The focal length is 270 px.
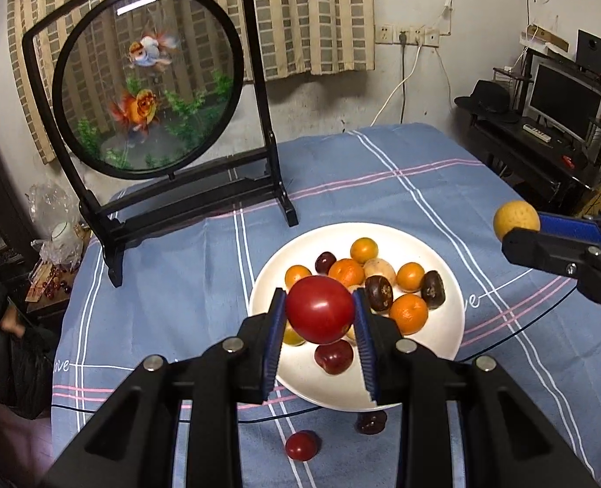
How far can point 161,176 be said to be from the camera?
0.378 m

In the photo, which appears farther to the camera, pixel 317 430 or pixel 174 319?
pixel 174 319

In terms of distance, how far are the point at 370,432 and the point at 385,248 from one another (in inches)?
9.55

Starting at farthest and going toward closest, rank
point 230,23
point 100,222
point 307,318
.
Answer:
1. point 100,222
2. point 230,23
3. point 307,318

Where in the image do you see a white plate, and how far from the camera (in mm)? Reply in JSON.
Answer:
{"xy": [445, 342], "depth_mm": 256}

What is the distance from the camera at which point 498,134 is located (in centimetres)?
84.5

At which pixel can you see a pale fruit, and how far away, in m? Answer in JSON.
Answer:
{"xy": [379, 269], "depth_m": 0.314}

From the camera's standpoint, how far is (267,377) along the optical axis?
0.074 meters

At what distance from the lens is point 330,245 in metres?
0.377

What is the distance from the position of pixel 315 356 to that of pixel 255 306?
0.306 feet

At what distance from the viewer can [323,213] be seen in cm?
44.5

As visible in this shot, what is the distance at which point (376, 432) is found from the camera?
209mm

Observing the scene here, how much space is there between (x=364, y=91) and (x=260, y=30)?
51.9 centimetres

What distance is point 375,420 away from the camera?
21.6 cm

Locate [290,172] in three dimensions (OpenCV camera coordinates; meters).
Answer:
(-0.022, -0.145, 0.532)

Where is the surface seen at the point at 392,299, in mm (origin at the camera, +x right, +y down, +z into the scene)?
(102, 64, 285)

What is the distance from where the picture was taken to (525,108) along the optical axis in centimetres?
93.9

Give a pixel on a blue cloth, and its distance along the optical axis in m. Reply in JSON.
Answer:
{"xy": [406, 185], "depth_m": 0.452}

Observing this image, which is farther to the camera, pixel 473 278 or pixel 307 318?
pixel 473 278

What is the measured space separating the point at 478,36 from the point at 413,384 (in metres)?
1.535

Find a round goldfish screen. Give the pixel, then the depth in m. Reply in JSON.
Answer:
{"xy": [148, 80], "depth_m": 0.275}

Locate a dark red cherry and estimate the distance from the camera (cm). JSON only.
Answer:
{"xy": [334, 356], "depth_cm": 25.0}

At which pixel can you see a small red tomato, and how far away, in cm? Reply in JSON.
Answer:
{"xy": [302, 445], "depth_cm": 20.6}
